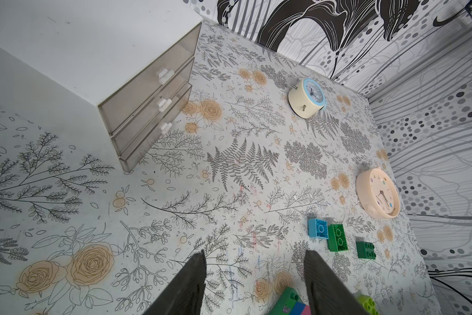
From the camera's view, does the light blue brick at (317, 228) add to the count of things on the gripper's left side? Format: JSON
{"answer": "no"}
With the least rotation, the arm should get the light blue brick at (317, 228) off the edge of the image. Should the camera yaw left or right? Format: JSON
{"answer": "left"}
